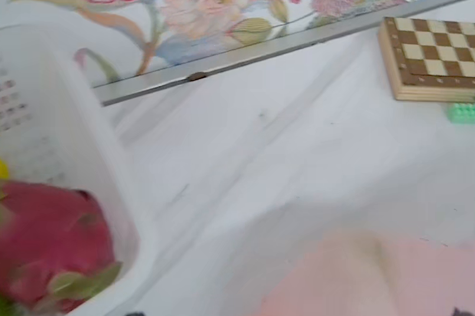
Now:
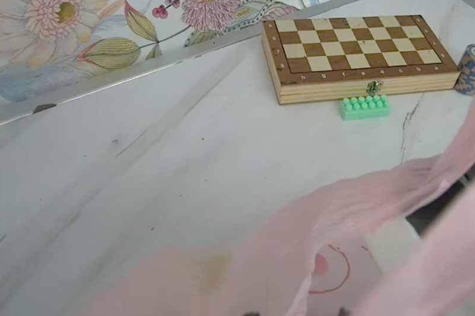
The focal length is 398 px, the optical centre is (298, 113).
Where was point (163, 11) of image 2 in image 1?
out of view
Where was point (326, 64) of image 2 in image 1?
[441, 69]
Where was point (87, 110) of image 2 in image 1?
[235, 83]
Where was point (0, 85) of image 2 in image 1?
[165, 51]
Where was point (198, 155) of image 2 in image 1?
[329, 138]
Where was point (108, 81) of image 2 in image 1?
[247, 56]
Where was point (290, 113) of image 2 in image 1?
[405, 109]
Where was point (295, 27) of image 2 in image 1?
[413, 27]
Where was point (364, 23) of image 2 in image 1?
out of view
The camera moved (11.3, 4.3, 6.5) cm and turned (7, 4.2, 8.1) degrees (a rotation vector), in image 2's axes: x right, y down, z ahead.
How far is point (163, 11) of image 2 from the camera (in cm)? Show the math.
In image 1: out of view, so can't triangulate
Estimated depth: about 50.4 cm
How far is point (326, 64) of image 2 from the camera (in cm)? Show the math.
In image 1: (441, 69)
Lens distortion: small
With the camera's turn undone = (441, 69) rotated by (-7, -4.2, -8.1) degrees = (404, 101)
Disparity in x = 404 - 326 = 78 px
Pixels from centre = 404 - 298 = 106 px
Depth = (focal length * move right - pixels from centre * move ahead) / disparity = (398 * 11.3 - 106 * 6.5) / 78 = (4497.4 - 689) / 78 = 3808.4 / 78 = 48.8 cm
